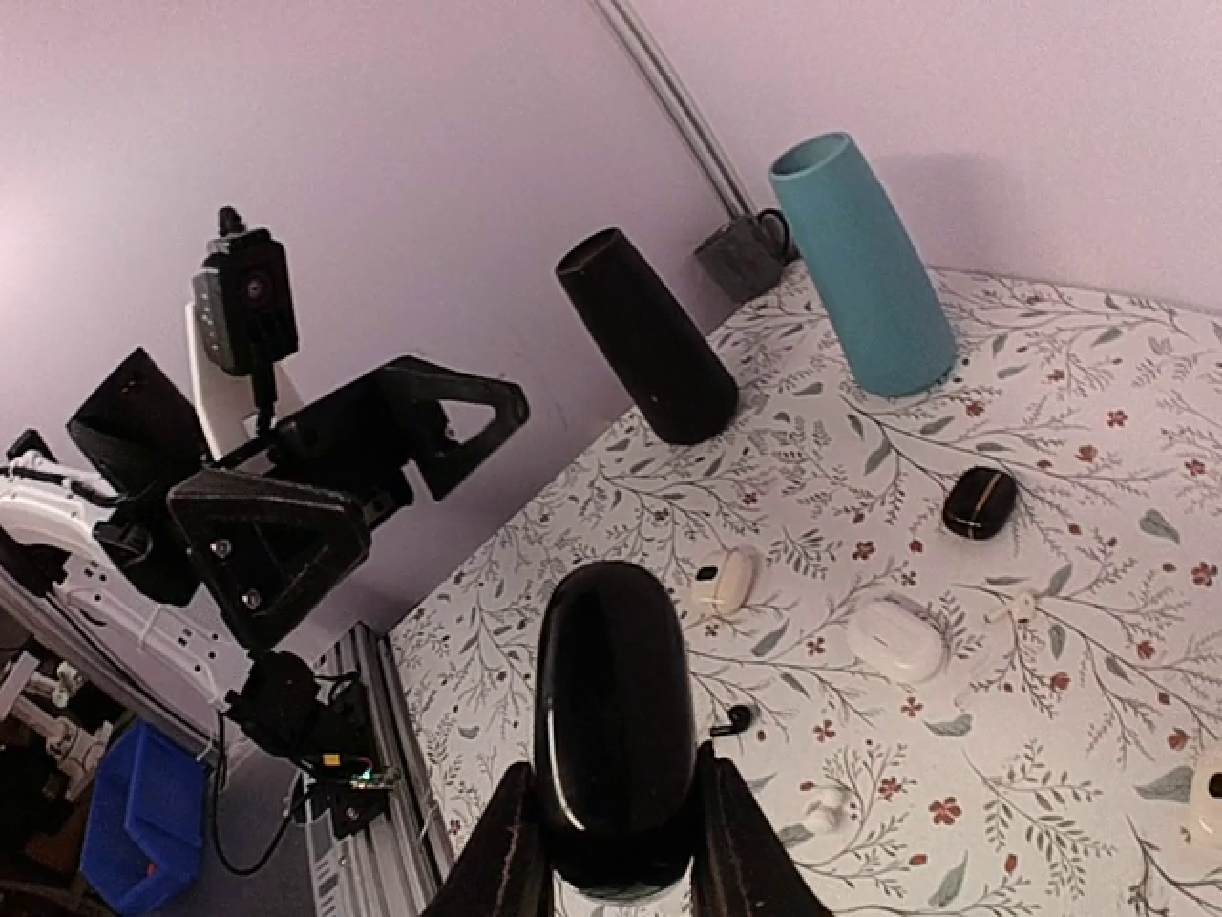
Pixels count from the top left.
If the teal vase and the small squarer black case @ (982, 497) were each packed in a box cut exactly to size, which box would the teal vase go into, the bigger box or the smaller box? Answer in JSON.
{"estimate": "the bigger box"}
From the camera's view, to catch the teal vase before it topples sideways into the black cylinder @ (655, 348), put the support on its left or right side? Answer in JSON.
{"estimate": "left"}
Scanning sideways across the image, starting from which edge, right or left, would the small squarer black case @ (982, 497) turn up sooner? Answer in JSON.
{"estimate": "right"}
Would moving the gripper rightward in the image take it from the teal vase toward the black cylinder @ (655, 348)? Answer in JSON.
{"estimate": "no"}
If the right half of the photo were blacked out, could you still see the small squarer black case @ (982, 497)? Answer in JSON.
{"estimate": "no"}
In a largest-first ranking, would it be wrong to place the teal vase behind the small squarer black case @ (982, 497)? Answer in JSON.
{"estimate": "yes"}
